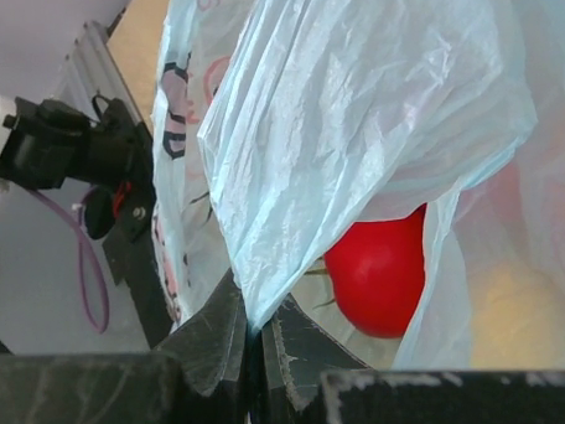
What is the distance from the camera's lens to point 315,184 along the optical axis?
0.380 ft

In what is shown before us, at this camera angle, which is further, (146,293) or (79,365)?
(146,293)

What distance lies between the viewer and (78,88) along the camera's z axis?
0.753 metres

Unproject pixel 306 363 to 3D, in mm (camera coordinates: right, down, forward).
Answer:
(3, 22, 81)

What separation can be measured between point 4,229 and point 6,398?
914 mm

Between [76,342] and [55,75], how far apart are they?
16.79 inches

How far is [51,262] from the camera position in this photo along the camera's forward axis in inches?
27.66

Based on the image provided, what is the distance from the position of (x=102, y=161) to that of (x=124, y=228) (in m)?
0.077

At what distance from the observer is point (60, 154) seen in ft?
1.734

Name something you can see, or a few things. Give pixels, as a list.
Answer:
- red fruit [378,269]

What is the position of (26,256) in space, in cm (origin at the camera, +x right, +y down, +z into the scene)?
(-36.8, 6.3, 76.0)

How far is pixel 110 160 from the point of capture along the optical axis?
58.2cm

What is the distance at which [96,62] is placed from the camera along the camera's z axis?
2.406ft

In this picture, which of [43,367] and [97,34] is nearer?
[43,367]

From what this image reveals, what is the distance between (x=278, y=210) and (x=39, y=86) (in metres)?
0.815

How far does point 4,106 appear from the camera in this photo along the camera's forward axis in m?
0.490

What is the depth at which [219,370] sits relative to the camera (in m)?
0.077

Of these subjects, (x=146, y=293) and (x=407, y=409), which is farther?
(x=146, y=293)
